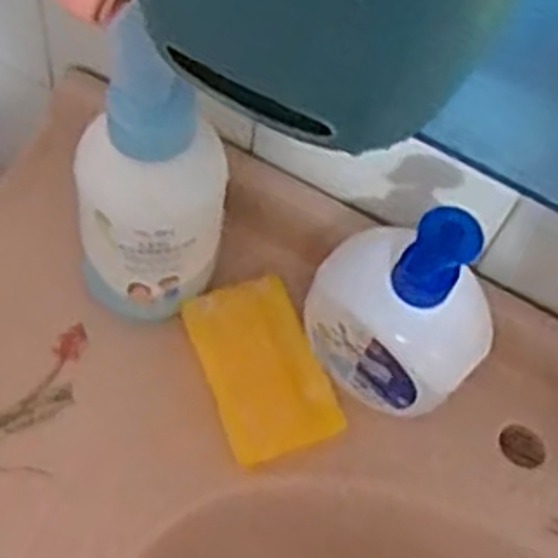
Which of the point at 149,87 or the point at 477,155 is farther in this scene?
the point at 149,87

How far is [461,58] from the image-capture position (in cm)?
31.0

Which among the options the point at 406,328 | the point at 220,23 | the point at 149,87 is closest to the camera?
the point at 220,23

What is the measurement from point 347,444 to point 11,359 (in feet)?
0.668

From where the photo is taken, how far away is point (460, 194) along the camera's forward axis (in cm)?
53.5

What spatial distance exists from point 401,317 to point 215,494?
150mm

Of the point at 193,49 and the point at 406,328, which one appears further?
the point at 406,328

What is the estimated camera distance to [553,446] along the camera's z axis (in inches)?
23.03

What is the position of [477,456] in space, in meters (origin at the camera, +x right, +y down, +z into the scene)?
(0.117, 0.105, 0.596)

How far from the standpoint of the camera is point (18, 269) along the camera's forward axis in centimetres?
58.9

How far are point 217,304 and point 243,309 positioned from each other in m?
0.016

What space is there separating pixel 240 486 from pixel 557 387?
7.52 inches

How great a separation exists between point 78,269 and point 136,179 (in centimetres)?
11.0

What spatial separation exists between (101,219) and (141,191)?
0.026m

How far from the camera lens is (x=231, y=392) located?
1.855ft

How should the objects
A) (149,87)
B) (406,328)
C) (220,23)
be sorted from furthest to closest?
(406,328), (149,87), (220,23)

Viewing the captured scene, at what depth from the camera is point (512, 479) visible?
0.591 m

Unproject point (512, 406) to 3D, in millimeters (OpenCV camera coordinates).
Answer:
(135, 74, 591)

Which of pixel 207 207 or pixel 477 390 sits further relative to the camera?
pixel 477 390

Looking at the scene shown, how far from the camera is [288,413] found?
1.874 ft

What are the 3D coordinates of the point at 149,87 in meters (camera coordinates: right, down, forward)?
(-0.061, -0.091, 0.464)

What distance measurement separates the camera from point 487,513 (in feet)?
1.952

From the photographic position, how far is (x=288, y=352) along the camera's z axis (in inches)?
22.94
